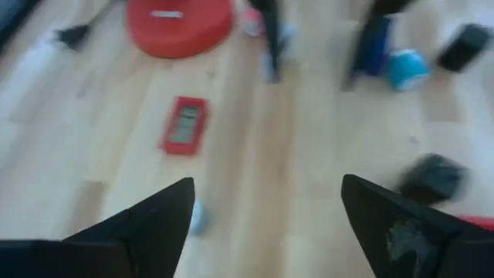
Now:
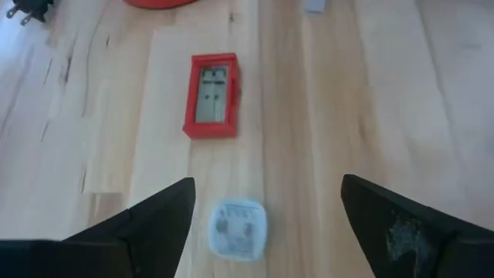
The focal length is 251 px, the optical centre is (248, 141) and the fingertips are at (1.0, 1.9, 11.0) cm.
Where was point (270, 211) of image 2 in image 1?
[206, 210]
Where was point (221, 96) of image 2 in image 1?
[190, 127]
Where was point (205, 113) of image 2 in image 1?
[178, 136]
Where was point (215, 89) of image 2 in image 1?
[187, 121]
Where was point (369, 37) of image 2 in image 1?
[301, 103]
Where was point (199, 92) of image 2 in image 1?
[176, 121]
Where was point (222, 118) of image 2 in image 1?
[188, 141]
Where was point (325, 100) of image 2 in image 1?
[261, 141]
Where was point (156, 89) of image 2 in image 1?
[147, 114]
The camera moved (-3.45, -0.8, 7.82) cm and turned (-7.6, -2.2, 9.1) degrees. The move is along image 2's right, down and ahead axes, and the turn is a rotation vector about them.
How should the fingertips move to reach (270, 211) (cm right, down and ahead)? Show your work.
In image 1: (206, 210)
Lens distortion: small
Without the rotation = (206, 210) rotated by (7.6, 2.2, -9.1) degrees = (225, 180)
Disparity in x = 225 − 270 = -45 px
Pixels from centre = 225 − 248 = -23 px
Depth = (focal length × move right − pixels from centre × move ahead) ÷ disparity = (251 × (-3.45) − (-23) × 7.82) ÷ (-45) = (-865.95 − (-179.86)) ÷ (-45) = -686.09 ÷ (-45) = 15.2 cm
Right of the camera = (x − centre x) × depth ÷ focal length = (270 − 248) × 15.2 ÷ 251 = 1.3 cm
Down from the camera = (y − centre y) × depth ÷ focal length = (211 − 141) × 15.2 ÷ 251 = 4.2 cm
From the fingertips = (right, down, depth) − fingertips = (1.3, 4.2, 15.2) − (1.0, 1.9, 11.0) = (0.3, 2.3, 4.2) cm
Between the fingers? no
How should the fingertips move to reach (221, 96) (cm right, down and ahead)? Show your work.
In image 1: (190, 127)
Lens distortion: small
Without the rotation = (190, 127) rotated by (7.6, 2.2, -9.1) degrees = (195, 102)
Disparity in x = 195 − 221 = -26 px
Pixels from centre = 195 − 248 = -53 px
Depth = (focal length × move right − pixels from centre × move ahead) ÷ disparity = (251 × (-3.45) − (-53) × 7.82) ÷ (-26) = (-865.95 − (-414.46)) ÷ (-26) = -451.49 ÷ (-26) = 17.4 cm
Right of the camera = (x − centre x) × depth ÷ focal length = (221 − 248) × 17.4 ÷ 251 = -1.9 cm
Down from the camera = (y − centre y) × depth ÷ focal length = (96 − 141) × 17.4 ÷ 251 = -3.1 cm
From the fingertips = (right, down, depth) − fingertips = (-1.9, -3.1, 17.4) − (1.0, 1.9, 11.0) = (-2.9, -5.0, 6.4) cm
Between the fingers? no
